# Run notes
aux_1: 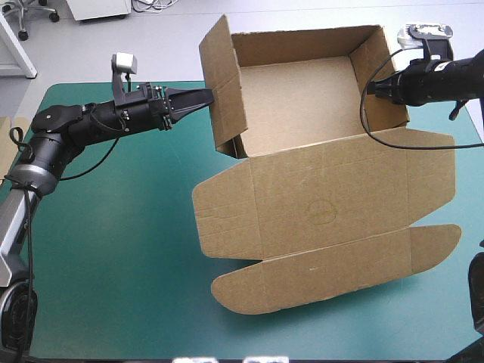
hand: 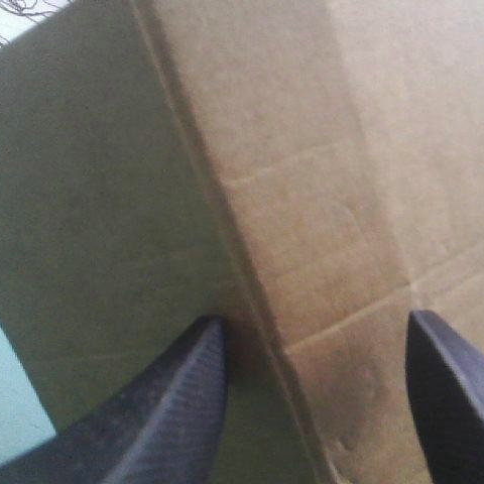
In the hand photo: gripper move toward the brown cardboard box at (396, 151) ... right by 2.3 centimetres, up by 3.9 centimetres, forward by 3.8 centimetres
